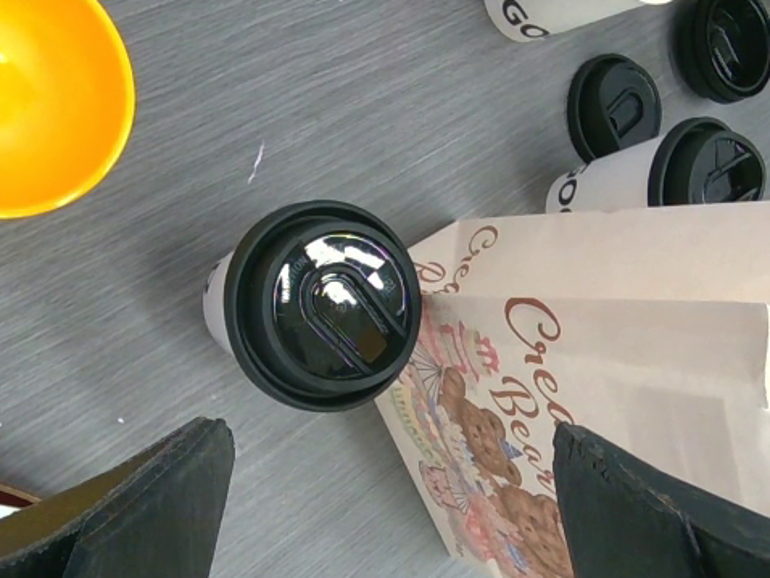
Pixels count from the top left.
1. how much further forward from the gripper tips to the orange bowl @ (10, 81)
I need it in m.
0.192 metres
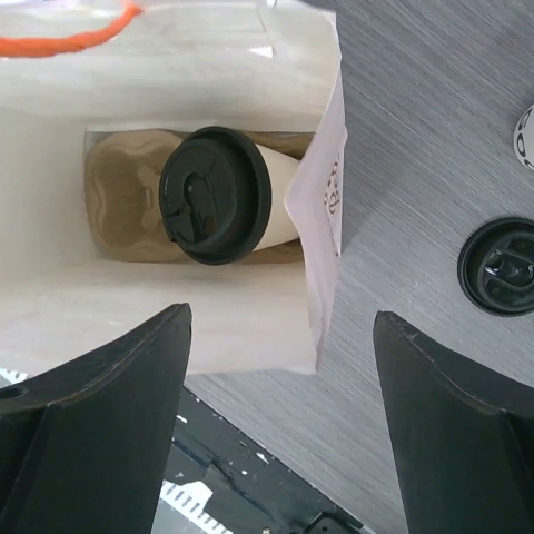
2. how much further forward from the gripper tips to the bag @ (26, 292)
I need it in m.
0.080 metres
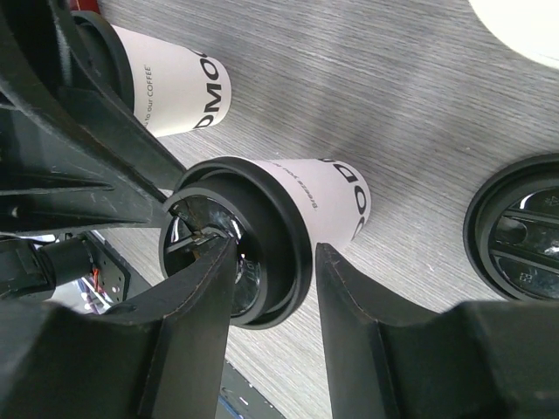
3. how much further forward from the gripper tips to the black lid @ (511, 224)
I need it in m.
0.028 metres
